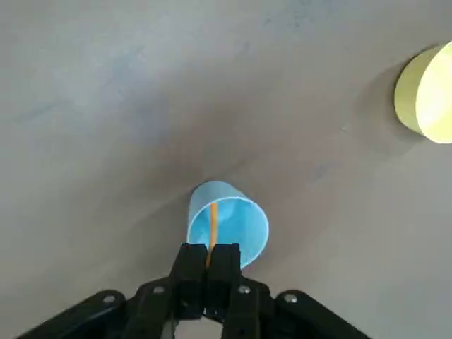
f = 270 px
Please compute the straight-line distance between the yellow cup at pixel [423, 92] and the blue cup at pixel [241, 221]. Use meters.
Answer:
0.284 meters
